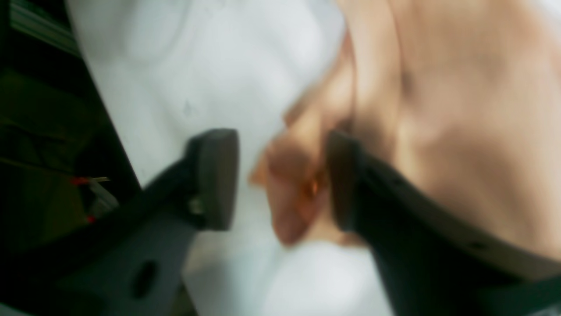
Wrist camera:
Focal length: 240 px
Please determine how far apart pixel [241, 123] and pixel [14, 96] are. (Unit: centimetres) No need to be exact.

My estimate is 84 cm.

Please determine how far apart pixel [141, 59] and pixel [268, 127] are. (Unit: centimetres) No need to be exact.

My estimate is 19 cm.

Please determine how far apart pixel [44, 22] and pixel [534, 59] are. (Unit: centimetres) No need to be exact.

My estimate is 100 cm.

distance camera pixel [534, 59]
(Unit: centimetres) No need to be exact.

It's 14 cm away.

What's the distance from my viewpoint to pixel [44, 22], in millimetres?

It's 645 mm away.

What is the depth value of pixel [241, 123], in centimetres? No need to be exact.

I'd estimate 21 cm.

